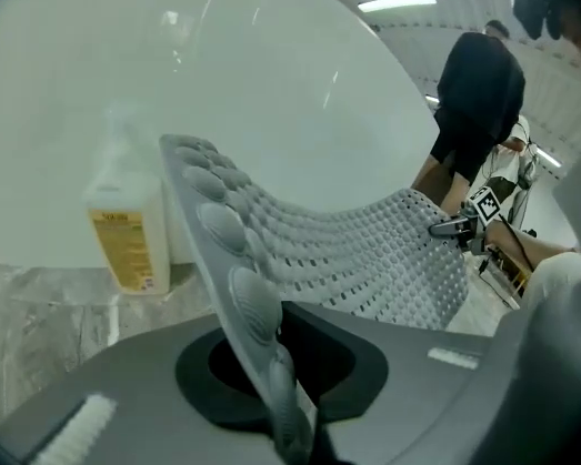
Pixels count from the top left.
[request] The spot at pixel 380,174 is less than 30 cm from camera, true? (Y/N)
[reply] N
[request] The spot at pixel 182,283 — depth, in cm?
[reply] Close to 29.4 cm.
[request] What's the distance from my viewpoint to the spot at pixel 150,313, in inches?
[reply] I'd say 8.8 in.
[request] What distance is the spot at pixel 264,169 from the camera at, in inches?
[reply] Estimated at 11.2 in.
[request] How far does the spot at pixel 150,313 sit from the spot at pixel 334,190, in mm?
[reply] About 468 mm apart.
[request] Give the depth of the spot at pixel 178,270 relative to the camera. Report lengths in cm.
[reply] 31.1 cm, roughly.
